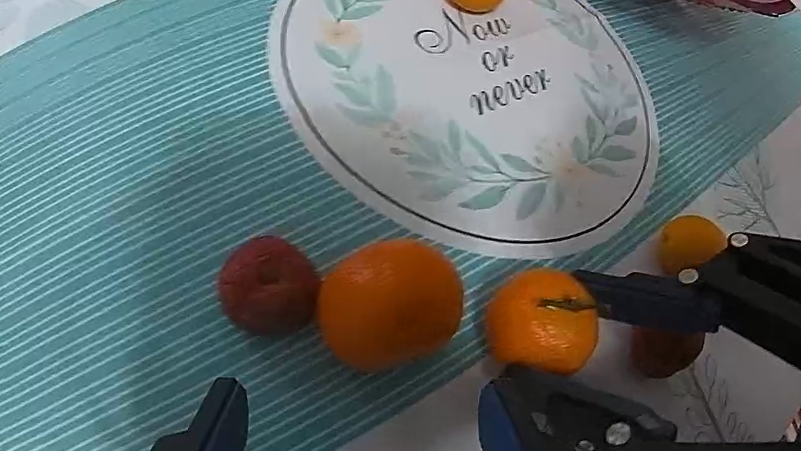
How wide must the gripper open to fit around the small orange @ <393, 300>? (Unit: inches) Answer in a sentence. A grasp on the small orange @ <393, 300> requires a jaw opening of about 1.7 inches.
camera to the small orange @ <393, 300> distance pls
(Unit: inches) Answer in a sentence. Relative to the camera, the small orange @ <393, 300> sits at a depth of 5.5 inches.
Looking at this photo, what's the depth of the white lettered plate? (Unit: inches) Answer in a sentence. From where the picture was taken, the white lettered plate is about 8.4 inches away.
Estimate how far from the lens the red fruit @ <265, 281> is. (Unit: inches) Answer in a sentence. The red fruit @ <265, 281> has a depth from the camera of 6.0 inches.
